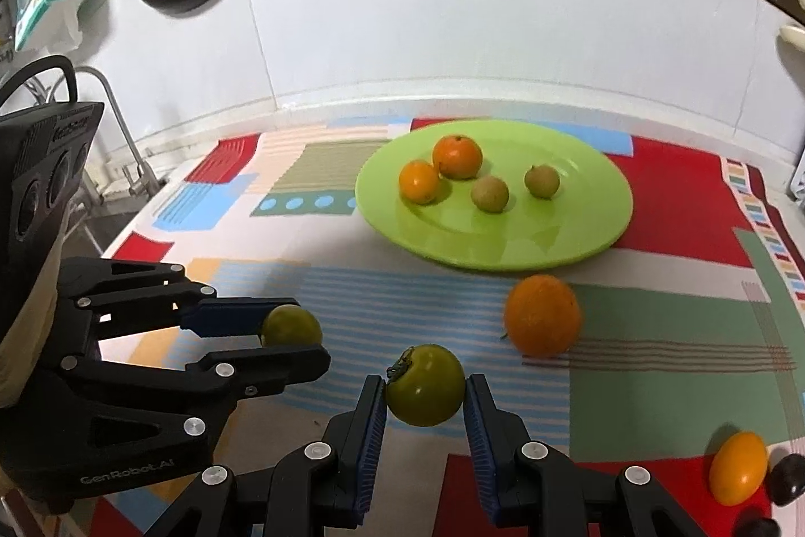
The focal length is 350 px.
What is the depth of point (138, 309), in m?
0.11
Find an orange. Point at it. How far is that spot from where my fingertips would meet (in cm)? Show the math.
Where the fingertips would meet: pixel (427, 387), depth ≈ 12.9 cm
Orange: pixel (543, 319), depth ≈ 15.0 cm
Forward = object depth - fingertip depth = 15.0 - 12.9 = 2.1 cm
Right of the fingertips ≈ 5.2 cm
Down from the fingertips ≈ -2.4 cm
Total distance = √(forward² + right² + down²) = √(2.1² + 5.2² + (-2.4)²) = 6.1 cm
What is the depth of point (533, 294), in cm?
15.6
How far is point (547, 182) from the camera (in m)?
0.24
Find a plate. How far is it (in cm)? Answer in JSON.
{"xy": [537, 235], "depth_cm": 21.9}
